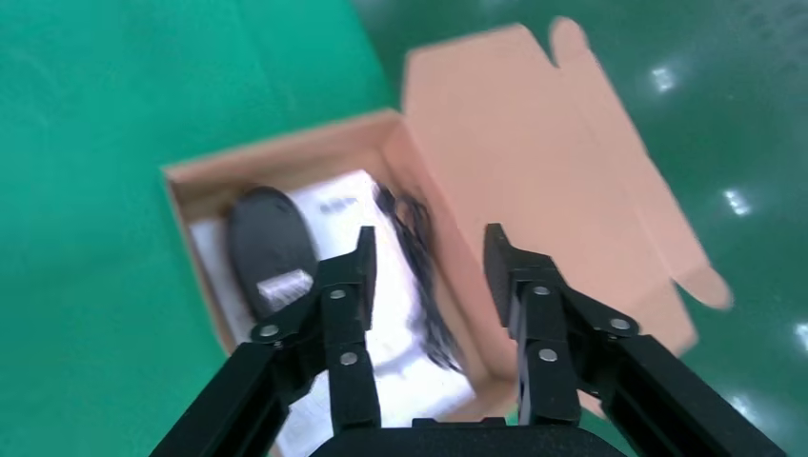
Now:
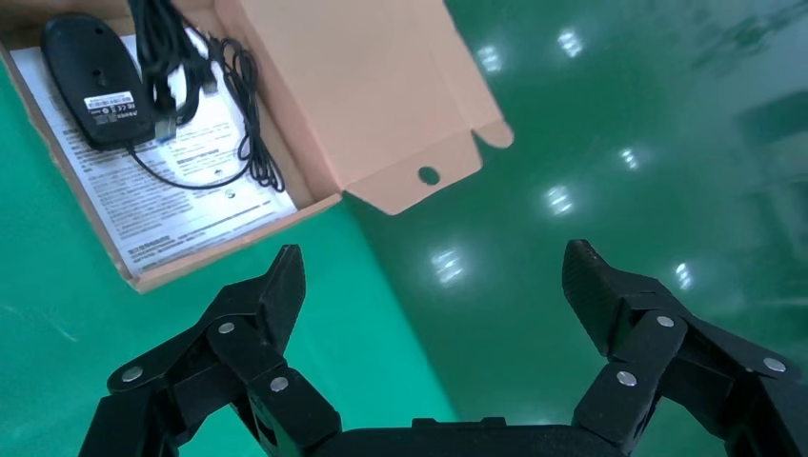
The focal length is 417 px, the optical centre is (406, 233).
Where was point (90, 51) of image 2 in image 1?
[271, 230]
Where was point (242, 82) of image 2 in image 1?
[413, 237]
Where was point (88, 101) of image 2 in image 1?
[260, 285]
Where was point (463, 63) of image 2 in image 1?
[658, 193]
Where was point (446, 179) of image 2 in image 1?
hidden
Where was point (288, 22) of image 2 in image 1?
[471, 173]
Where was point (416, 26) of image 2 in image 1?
[603, 156]
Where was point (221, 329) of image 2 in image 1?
on the gripper
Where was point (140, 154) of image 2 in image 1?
hidden
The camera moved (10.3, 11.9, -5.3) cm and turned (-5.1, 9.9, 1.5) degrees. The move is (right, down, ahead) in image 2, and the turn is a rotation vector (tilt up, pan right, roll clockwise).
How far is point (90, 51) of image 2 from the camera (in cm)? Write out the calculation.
Match in image 1: (271, 230)
Lens distortion: small
Without the rotation = (271, 230) rotated by (5.1, -9.9, -1.5) degrees = (184, 196)
Disparity in y = 196 - 51 = 145 px
Pixels from centre = 196 - 233 = -37 px
Depth = (focal length * move down - pixels from centre * move ahead) / disparity = (417 * 11.9 - (-37) * (-5.3)) / 145 = (4962.3 - 196.1) / 145 = 4766.2 / 145 = 32.9 cm
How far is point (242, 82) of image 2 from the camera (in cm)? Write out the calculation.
Match in image 1: (413, 237)
Lens distortion: small
Without the rotation = (413, 237) rotated by (5.1, -9.9, -1.5) degrees = (340, 200)
Disparity in y = 200 - 82 = 118 px
Pixels from centre = 200 - 233 = -33 px
Depth = (focal length * move down - pixels from centre * move ahead) / disparity = (417 * 11.9 - (-33) * (-5.3)) / 118 = (4962.3 - 174.9) / 118 = 4787.4 / 118 = 40.6 cm
